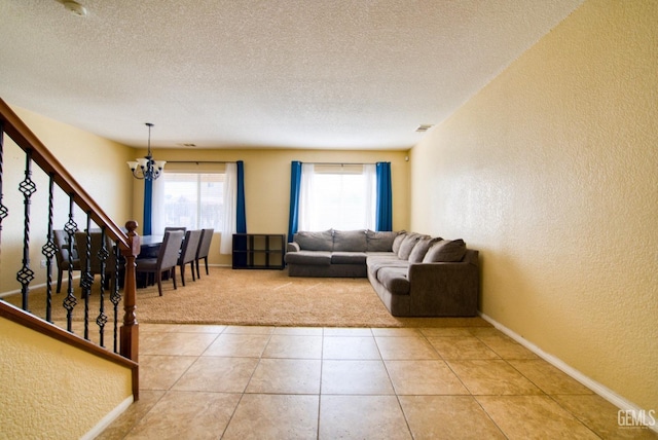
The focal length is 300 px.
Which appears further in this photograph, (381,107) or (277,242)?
(277,242)

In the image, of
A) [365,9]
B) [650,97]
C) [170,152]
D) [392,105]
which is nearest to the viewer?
[650,97]

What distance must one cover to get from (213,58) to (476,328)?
11.7ft

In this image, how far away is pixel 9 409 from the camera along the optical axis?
110 cm

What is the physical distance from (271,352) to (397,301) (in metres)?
1.47

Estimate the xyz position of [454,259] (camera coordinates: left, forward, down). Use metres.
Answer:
(-1.40, 3.31, 0.44)

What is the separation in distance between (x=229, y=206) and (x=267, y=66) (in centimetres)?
397

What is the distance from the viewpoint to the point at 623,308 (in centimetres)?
171

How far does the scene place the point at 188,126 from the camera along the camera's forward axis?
15.6 ft

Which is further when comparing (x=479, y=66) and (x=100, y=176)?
(x=100, y=176)

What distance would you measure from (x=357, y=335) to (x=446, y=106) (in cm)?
296

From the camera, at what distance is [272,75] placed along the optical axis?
2996 mm

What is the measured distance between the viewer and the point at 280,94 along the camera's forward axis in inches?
136

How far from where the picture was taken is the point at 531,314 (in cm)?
247

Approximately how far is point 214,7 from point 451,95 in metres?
2.58

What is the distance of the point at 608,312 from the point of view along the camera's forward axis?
180 centimetres

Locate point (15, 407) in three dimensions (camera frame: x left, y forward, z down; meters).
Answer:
(1.18, 1.12, 0.71)

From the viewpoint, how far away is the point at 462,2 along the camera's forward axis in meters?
1.97

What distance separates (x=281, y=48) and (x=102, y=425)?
280cm

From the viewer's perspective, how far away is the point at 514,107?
2.69m

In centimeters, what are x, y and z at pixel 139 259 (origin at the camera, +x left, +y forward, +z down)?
(258, 405, 54)

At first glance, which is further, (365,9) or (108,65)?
(108,65)

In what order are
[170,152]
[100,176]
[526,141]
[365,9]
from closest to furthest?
[365,9] → [526,141] → [100,176] → [170,152]
